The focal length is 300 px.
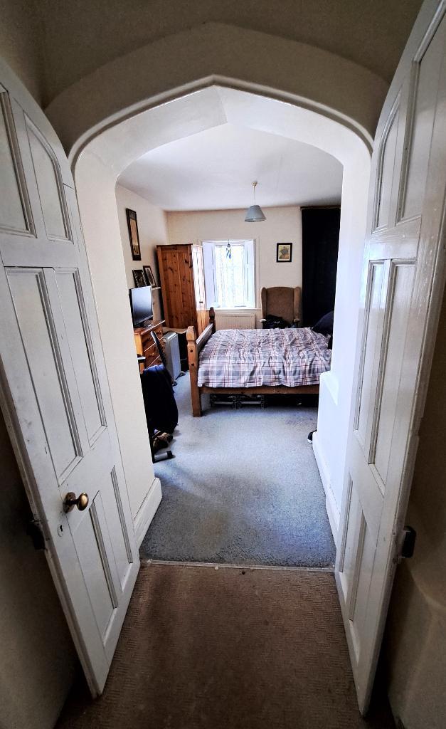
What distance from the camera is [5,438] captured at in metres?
0.89

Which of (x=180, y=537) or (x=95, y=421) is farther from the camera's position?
(x=180, y=537)

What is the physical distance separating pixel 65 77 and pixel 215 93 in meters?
0.57

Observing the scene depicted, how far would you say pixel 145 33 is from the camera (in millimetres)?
1073

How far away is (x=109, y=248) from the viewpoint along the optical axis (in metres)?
1.53

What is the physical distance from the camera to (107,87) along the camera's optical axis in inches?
43.3

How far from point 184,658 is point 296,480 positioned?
1311mm

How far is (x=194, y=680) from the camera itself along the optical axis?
46.9 inches

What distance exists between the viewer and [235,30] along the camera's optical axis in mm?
1040

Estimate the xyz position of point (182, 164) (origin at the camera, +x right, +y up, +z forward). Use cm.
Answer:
(-42, 207, 306)

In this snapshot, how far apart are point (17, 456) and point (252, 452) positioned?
2121mm

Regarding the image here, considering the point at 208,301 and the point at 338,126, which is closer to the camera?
the point at 338,126

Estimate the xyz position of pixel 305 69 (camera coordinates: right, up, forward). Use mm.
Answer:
(296, 1059, 1062)

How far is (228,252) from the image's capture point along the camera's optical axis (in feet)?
19.3

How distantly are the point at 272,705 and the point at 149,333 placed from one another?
322cm

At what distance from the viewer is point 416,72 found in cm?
74

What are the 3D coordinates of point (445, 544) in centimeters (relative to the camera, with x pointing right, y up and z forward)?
(63, -50, 83)

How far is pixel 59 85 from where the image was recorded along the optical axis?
112 centimetres

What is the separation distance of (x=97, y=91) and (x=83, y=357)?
0.99m

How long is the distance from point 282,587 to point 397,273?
1580mm

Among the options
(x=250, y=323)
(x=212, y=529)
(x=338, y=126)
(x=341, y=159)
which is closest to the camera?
(x=338, y=126)

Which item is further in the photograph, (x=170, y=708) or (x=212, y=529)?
(x=212, y=529)

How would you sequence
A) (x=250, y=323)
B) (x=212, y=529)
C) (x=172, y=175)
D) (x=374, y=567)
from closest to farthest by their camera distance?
(x=374, y=567) → (x=212, y=529) → (x=172, y=175) → (x=250, y=323)
